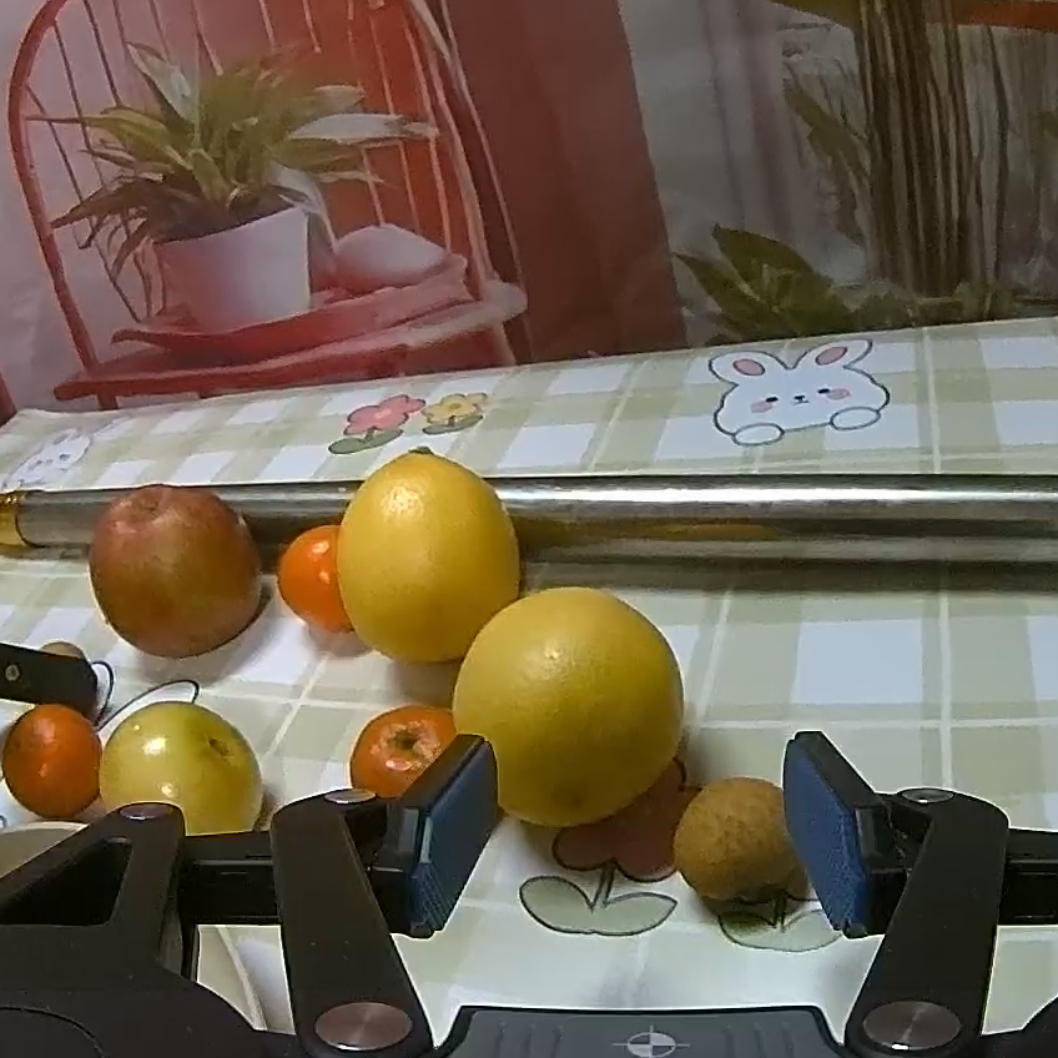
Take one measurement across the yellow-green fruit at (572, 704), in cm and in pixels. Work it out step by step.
True span ≈ 5.6 cm
Edge pixels: (514, 604), (629, 802)
Span in pixels = √((629 - 514)² + (802 - 604)²) = 229 px
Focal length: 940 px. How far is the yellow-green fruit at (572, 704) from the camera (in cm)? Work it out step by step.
Depth = focal length · true span / span in pixels = 940 · 5.6 / 229 = 23.0 cm
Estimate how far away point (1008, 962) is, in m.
0.170
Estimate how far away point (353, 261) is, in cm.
66.1
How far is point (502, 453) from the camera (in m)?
0.401
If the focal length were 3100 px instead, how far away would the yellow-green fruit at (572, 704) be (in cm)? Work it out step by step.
Depth = focal length · true span / span in pixels = 3100 · 5.6 / 229 = 75.8 cm
